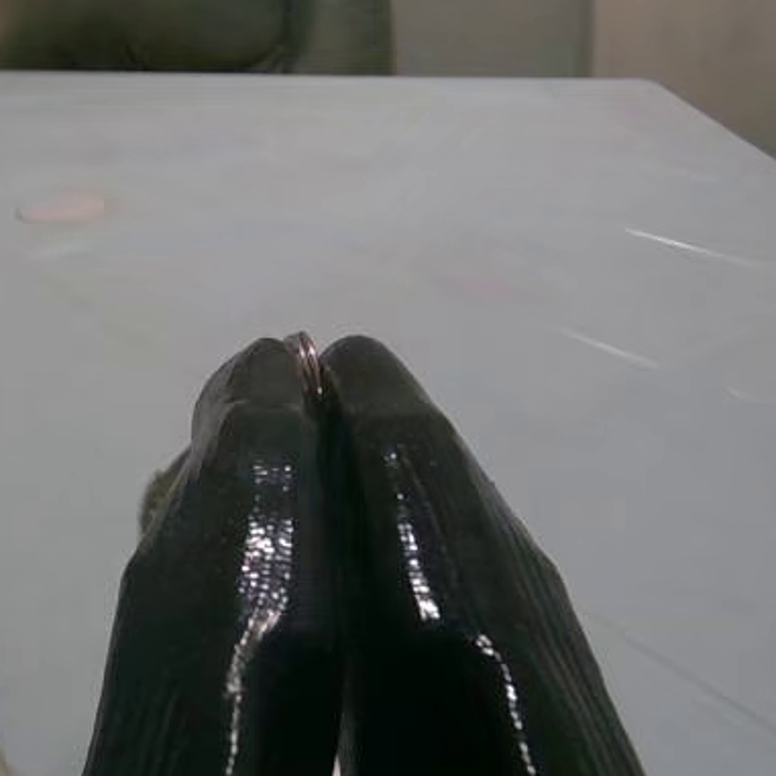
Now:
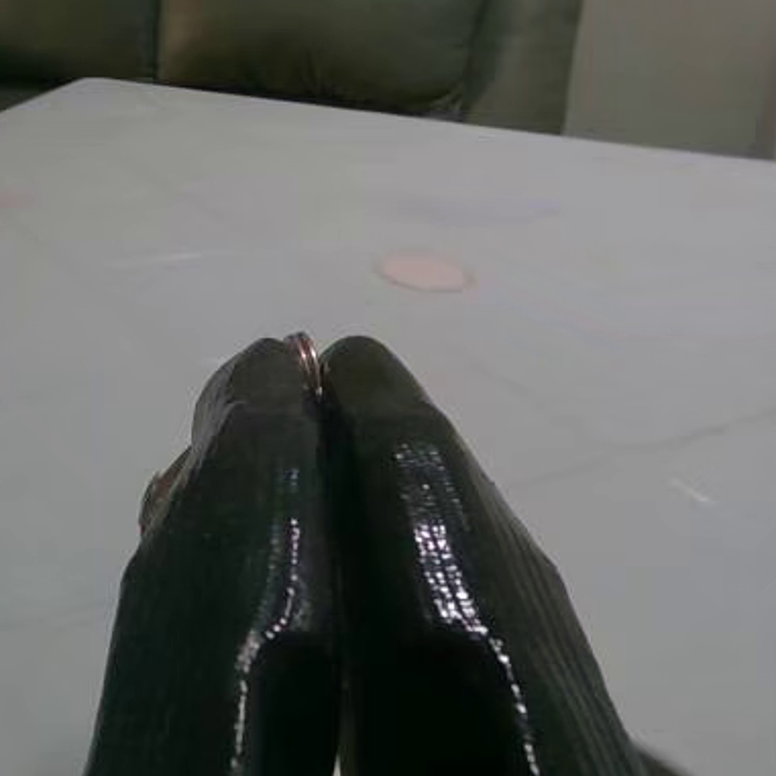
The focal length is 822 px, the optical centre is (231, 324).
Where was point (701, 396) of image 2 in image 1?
[283, 300]
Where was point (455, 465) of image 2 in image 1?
on the gripper
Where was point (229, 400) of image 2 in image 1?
on the gripper
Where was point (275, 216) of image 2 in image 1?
out of view
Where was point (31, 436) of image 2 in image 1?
out of view
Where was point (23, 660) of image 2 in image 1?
out of view
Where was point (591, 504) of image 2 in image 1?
[88, 417]
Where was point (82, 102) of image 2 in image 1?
out of view
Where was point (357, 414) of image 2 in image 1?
on the gripper
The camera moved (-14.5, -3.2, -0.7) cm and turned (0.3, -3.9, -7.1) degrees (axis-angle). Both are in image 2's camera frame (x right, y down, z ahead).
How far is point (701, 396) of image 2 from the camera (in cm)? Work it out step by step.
In image 1: (283, 300)
Lens distortion: small
Without the rotation = (283, 300) rotated by (-0.3, 3.9, 7.1) degrees = (342, 314)
Shift in x = 342 − 701 = -359 px
Pixels from centre = 342 − 231 = 111 px
Depth = (focal length × move right − pixels from centre × move ahead) / shift = (822 × (-14.5) − 111 × (-0.7)) / (-359) = (-11919 − (-77.7)) / (-359) = -11841.3 / (-359) = 33.0 cm
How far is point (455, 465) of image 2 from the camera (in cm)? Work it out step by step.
In image 1: it moves with the camera, so can't triangulate
Depth ≈ 6.8 cm
